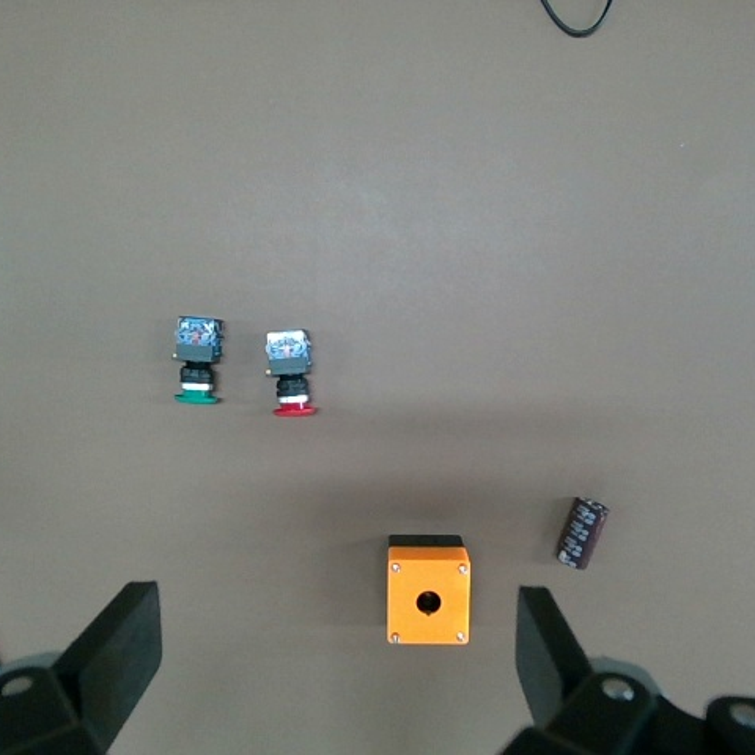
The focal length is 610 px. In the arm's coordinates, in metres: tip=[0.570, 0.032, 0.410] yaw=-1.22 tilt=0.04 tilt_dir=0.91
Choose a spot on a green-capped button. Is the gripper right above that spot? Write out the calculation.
Green-capped button: pixel (195, 364)
Where the gripper would land: (378, 406)
Gap right in the picture ≈ -0.164 m
Gap up in the picture ≈ 0.044 m
Picture right, in the arm's axes = (cos(yaw), sin(yaw)) = (cos(-1.22), sin(-1.22)) = (0.344, -0.939)
Picture up, in the arm's axes = (-sin(yaw), cos(yaw)) = (0.939, 0.344)
Move = gap right · picture right + gap up · picture up = -0.164 · (0.344, -0.939) + 0.044 · (0.939, 0.344) = (-0.015, 0.169) m
New position = tip + move = (0.570, 0.032) + (-0.015, 0.169) = (0.555, 0.201) m
Distance to move = √((-0.015)² + 0.169²) = 0.170 m
Lined up (within 0.02 m)? 0.170 ≥ 0.02, so no
